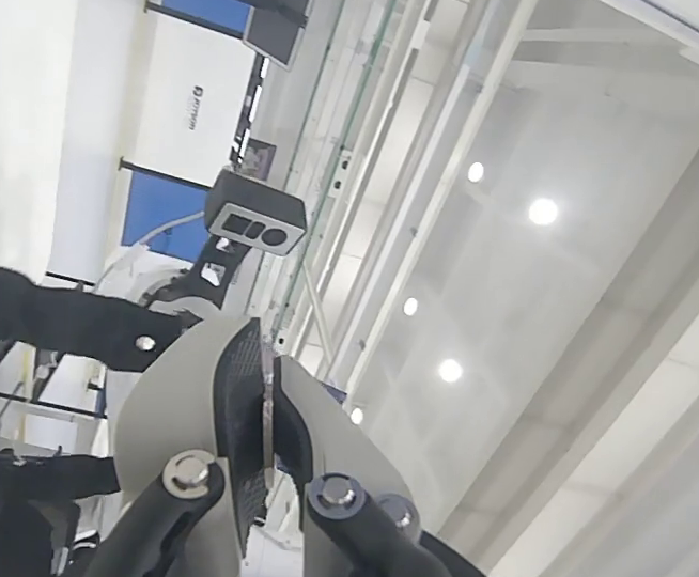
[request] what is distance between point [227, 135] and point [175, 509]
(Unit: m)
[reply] About 4.476 meters.
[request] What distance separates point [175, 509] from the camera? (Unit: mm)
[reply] Close to 79 millimeters.
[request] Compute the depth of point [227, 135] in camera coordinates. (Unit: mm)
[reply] 4253 millimeters, roughly.
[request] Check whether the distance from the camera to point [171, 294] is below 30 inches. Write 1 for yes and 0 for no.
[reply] 1
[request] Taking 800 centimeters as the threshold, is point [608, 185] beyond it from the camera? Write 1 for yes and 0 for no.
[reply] 0
